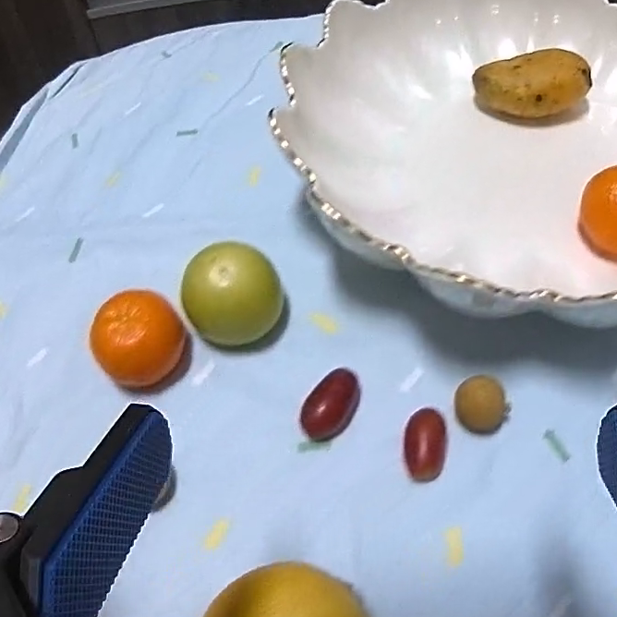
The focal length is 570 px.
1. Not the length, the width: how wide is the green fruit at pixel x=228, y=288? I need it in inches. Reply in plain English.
The breadth of the green fruit at pixel x=228, y=288 is about 1.7 in.
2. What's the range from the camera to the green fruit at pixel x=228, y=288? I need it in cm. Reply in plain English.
The green fruit at pixel x=228, y=288 has a depth from the camera of 23.8 cm.
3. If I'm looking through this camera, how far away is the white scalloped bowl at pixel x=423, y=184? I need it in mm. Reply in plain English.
The white scalloped bowl at pixel x=423, y=184 sits 317 mm from the camera.
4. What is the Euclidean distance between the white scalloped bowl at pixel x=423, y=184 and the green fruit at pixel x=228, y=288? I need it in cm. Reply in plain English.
Measured point to point, the white scalloped bowl at pixel x=423, y=184 and the green fruit at pixel x=228, y=288 are 13.0 cm apart.
